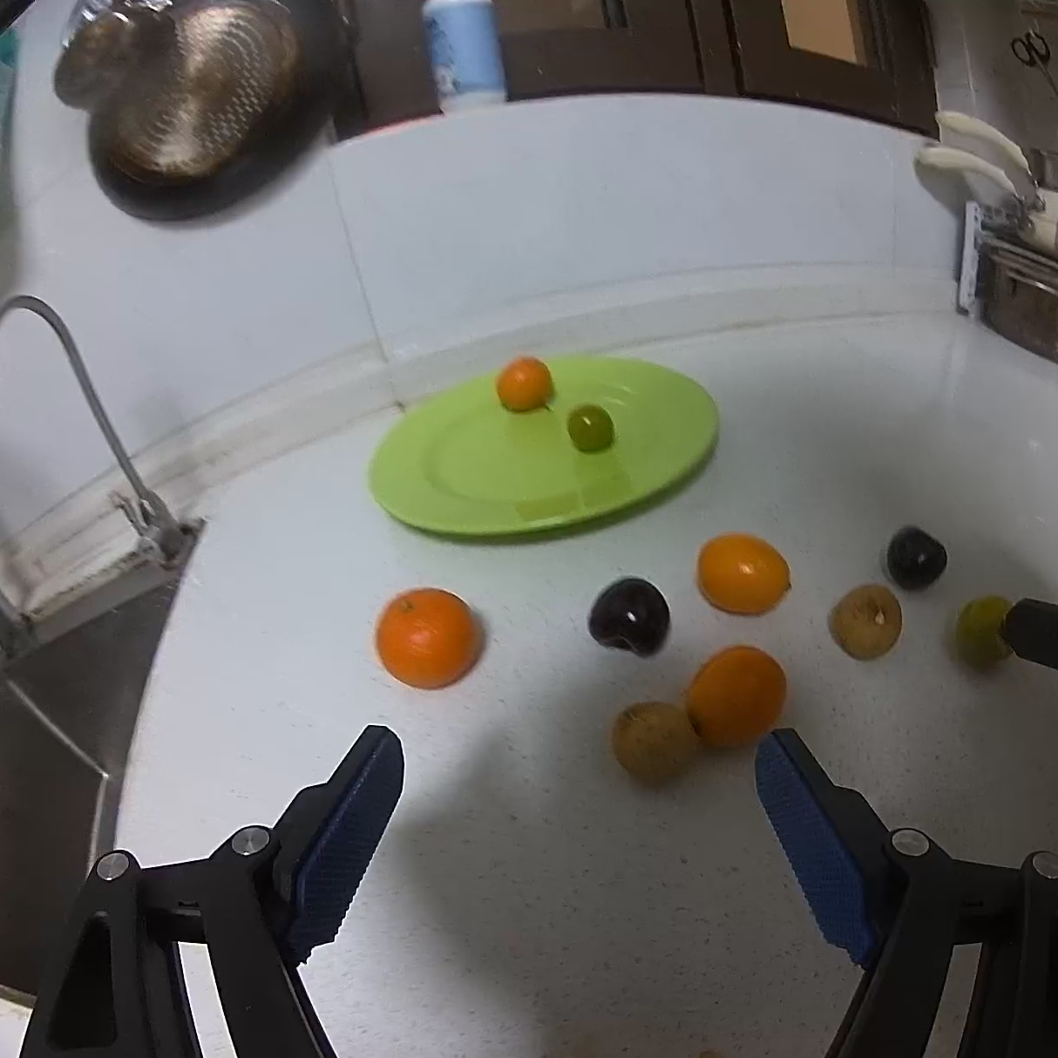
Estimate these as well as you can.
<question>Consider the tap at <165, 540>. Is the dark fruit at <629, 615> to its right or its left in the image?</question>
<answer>right</answer>
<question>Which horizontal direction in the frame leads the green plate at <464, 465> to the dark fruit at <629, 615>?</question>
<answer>right</answer>
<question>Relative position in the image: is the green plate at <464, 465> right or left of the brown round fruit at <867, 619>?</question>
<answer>left</answer>
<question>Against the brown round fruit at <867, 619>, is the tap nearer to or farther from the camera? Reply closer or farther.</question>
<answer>farther</answer>
